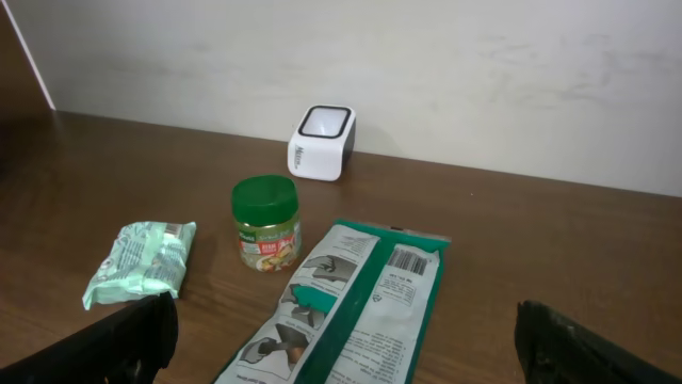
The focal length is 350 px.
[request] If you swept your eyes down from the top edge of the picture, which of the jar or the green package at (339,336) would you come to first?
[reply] the jar
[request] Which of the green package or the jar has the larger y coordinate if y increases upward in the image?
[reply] the jar
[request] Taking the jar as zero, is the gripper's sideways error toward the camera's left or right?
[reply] right
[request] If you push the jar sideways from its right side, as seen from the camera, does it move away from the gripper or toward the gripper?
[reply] away from the gripper
